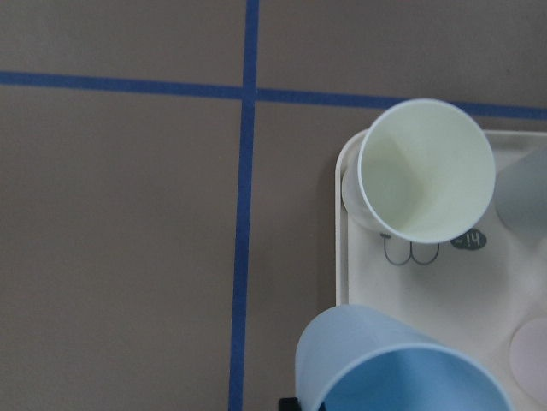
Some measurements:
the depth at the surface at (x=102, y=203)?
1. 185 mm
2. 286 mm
2.
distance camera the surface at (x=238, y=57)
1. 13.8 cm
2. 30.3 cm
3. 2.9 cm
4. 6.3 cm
2.
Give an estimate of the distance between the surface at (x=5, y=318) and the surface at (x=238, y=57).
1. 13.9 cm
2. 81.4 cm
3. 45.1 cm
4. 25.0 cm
4.
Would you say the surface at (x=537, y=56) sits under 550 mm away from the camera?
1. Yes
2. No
1.
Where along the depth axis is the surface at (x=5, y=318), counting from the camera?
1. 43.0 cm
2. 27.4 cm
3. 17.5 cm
2.
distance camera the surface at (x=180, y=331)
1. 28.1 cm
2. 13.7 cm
1.
